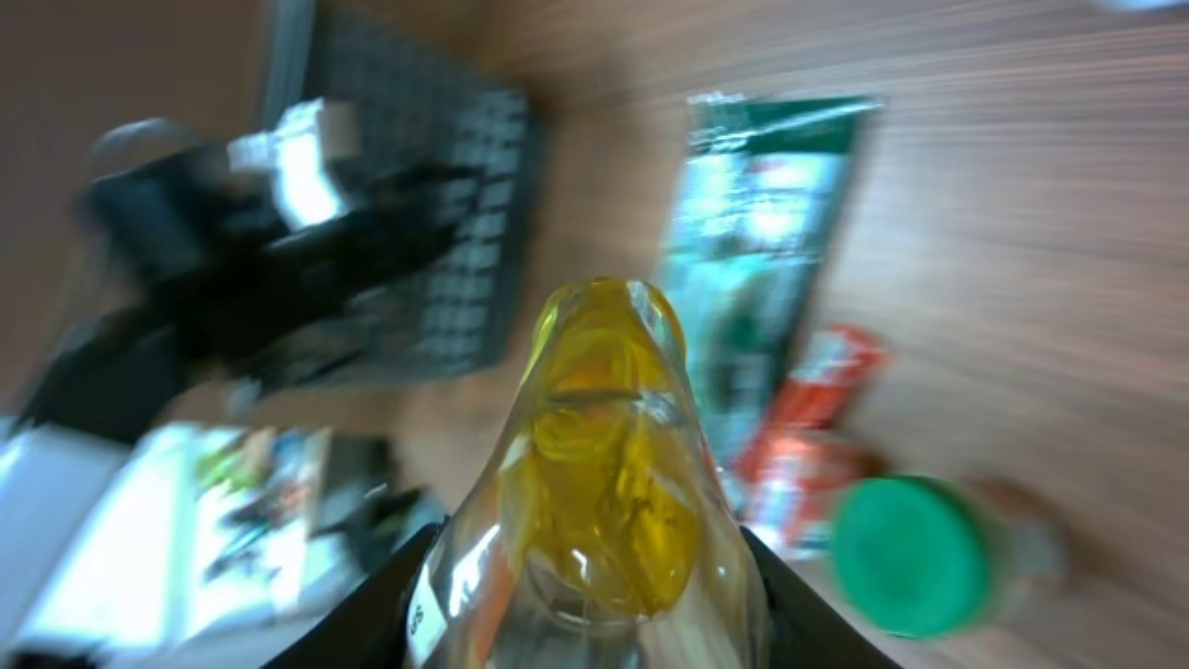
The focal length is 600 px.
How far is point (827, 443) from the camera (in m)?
0.330
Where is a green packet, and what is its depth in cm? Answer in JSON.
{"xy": [770, 160], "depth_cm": 41.0}
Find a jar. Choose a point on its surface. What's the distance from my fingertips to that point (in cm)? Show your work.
Where the fingertips would meet: pixel (587, 554), depth ≈ 9.5 cm
Jar: pixel (948, 556), depth ≈ 23.2 cm
Ahead = object depth − fingertip depth = 23.2 − 9.5 = 13.7 cm
Right of the fingertips ≈ 14.0 cm
Down from the fingertips ≈ 5.2 cm
Straight-line distance = √(ahead² + right² + down²) = √(13.7² + 14.0² + 5.2²) = 20.3 cm
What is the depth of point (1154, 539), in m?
0.247
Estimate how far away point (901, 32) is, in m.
0.356
